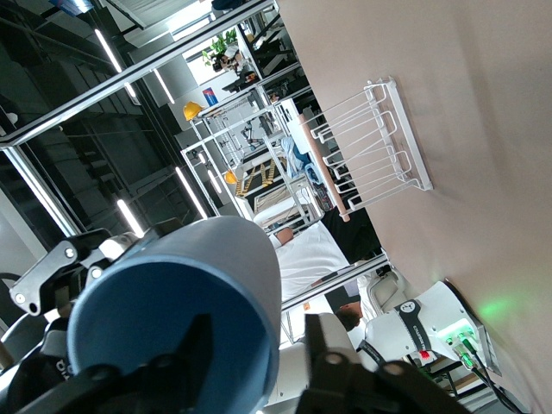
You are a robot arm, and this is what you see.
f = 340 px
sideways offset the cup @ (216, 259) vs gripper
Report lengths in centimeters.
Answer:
Best guess: 1.4 cm to the left.
